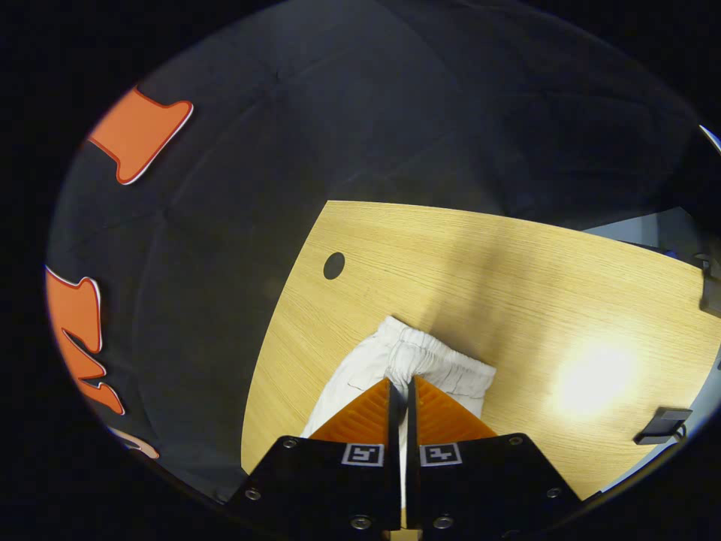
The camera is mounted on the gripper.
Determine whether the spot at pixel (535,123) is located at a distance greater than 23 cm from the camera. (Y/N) Y.
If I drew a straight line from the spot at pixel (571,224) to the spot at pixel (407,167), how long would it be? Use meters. 0.740 m.
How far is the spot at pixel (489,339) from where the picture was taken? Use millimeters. 215 mm.
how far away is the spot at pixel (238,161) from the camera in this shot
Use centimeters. 33.5 cm.
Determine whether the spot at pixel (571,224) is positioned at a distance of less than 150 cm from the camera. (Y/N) Y.
